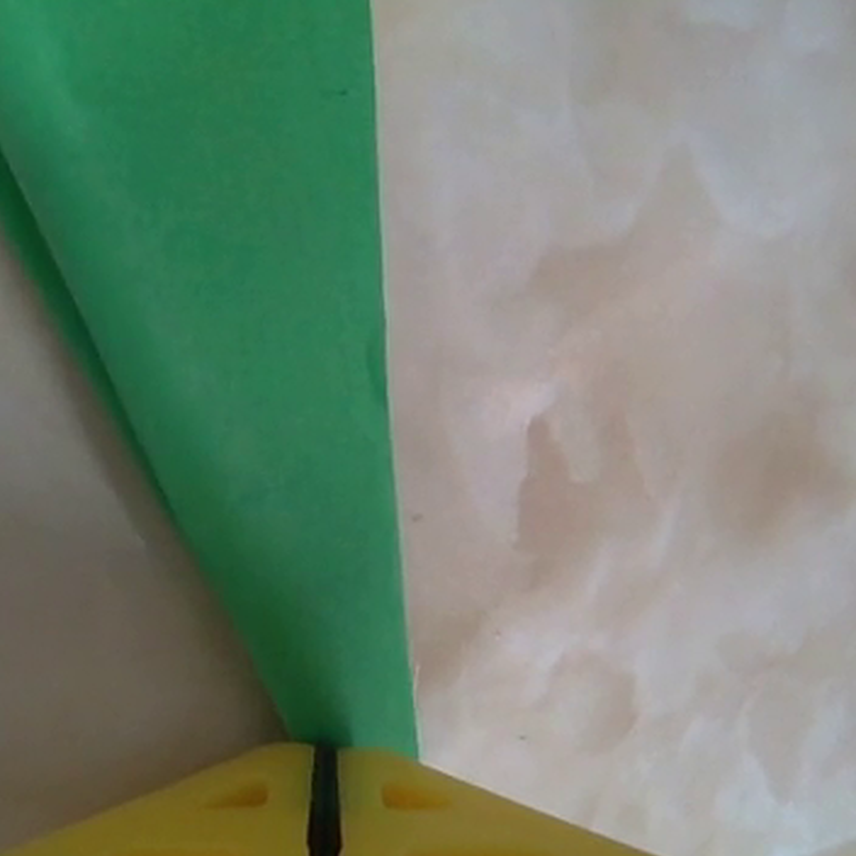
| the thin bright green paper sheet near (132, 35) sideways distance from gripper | Left by 0.016m |
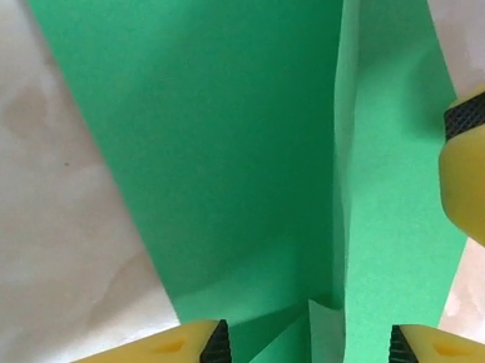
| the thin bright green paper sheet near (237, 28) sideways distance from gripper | Left by 0.017m |
